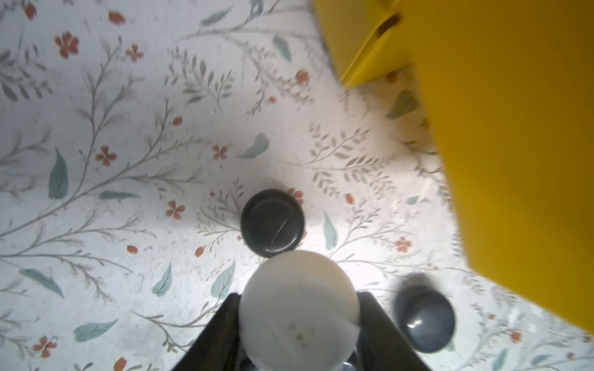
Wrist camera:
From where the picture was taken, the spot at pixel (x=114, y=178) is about 6.2 in away.
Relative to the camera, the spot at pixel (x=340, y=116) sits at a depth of 6.8 in.
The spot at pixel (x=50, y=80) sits 5.9 in from the camera.
